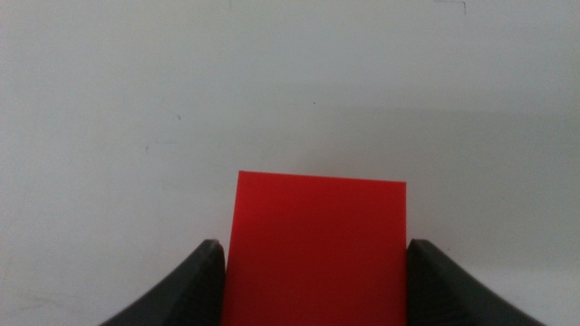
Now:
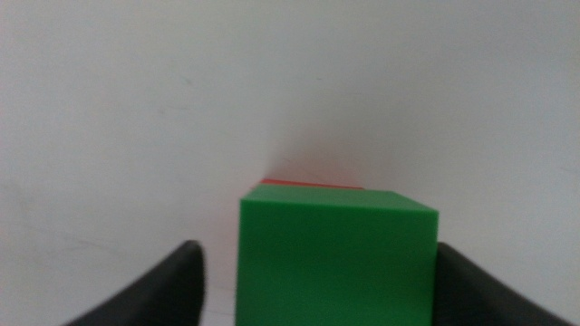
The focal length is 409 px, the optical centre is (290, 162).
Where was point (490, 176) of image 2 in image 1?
[537, 190]
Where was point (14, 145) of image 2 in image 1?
out of view
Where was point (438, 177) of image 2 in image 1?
[472, 196]
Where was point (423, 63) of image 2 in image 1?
[432, 75]
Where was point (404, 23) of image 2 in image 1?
[405, 39]
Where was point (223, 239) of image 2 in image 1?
hidden
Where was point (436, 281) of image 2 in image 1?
on the gripper
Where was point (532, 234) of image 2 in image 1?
out of view
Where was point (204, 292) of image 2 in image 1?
on the gripper
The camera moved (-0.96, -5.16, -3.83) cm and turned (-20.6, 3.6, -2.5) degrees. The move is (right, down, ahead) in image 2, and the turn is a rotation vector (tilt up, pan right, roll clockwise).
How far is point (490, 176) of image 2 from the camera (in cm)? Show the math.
Same point in image 1: (537, 190)
Lens distortion: small
With the camera's turn undone = (537, 190) rotated by (20.6, -3.6, 2.5) degrees = (513, 52)
Disparity in y = 52 - 176 = -124 px
Pixels from centre = 52 - 162 = -110 px
Depth = (focal length * move down - pixels from centre * move ahead) / disparity = (409 * (-5.16) - (-110) * (-3.83)) / (-124) = (-2110.44 - 421.3) / (-124) = -2531.74 / (-124) = 20.4 cm
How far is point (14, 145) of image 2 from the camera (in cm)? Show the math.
Same point in image 1: out of view, so can't triangulate
Depth: about 20.6 cm
